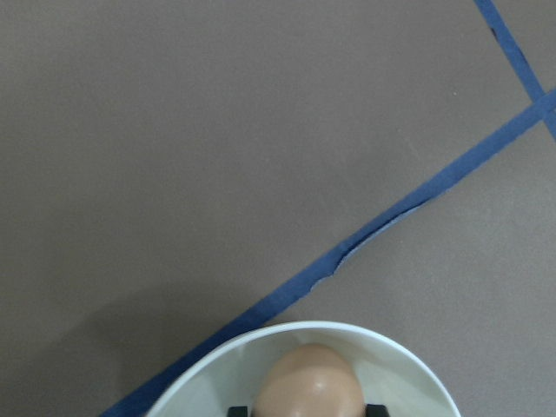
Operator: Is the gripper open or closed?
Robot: Open, at least partly.
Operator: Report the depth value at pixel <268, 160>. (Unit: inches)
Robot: Roughly 7 inches from the viewpoint.
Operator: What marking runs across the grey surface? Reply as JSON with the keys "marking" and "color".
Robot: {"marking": "crossing strips", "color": "blue"}
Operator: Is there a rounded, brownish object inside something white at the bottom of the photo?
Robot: Yes, there is.
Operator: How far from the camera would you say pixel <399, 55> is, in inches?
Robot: I'd say 8 inches.
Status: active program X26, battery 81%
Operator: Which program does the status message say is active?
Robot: Program X26
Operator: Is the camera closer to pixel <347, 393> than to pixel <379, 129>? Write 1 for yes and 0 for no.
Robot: 1
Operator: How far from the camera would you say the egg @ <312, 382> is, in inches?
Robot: 6 inches or so.
